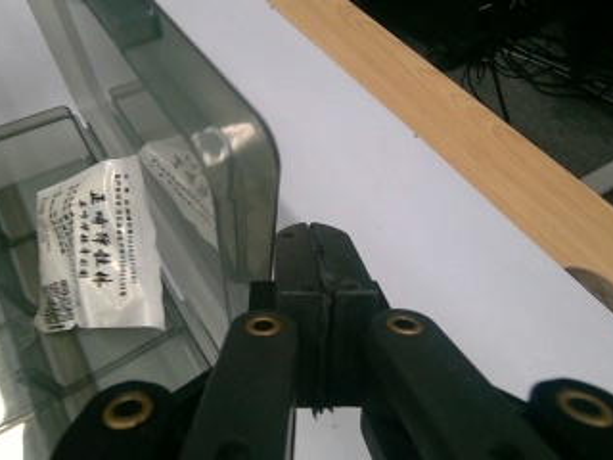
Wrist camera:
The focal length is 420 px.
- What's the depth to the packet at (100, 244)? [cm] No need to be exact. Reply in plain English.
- The packet at (100, 244) is at a depth of 18 cm.
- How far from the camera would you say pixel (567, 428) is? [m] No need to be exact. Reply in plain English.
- From the viewpoint of this photo, pixel (567, 428) is 0.05 m away.
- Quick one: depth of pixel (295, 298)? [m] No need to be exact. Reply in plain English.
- From the viewpoint of this photo, pixel (295, 298) is 0.08 m away.
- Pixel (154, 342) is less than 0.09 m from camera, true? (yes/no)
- no
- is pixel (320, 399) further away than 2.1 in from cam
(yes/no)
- yes
